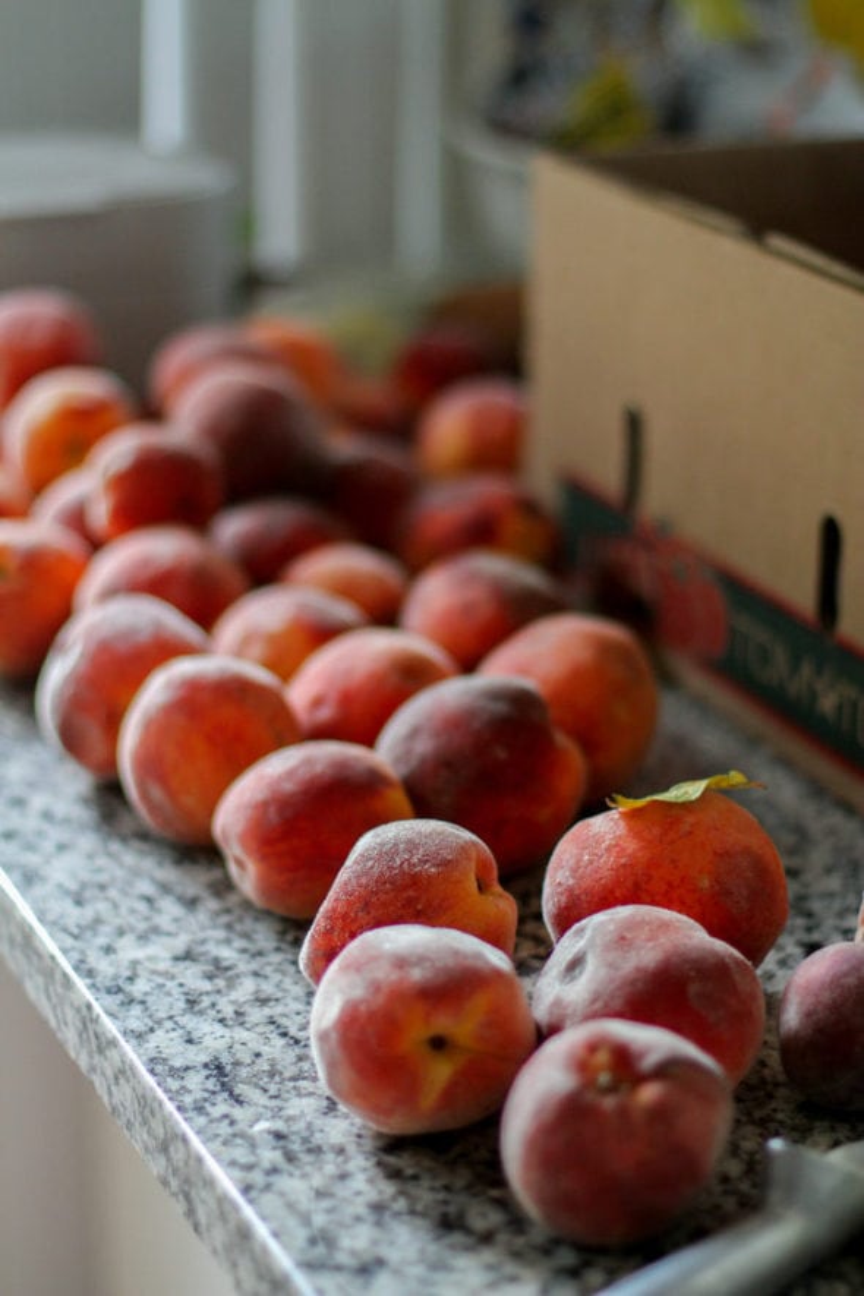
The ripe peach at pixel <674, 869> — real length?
approximately 7 centimeters

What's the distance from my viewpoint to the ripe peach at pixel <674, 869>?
approximately 76 centimeters

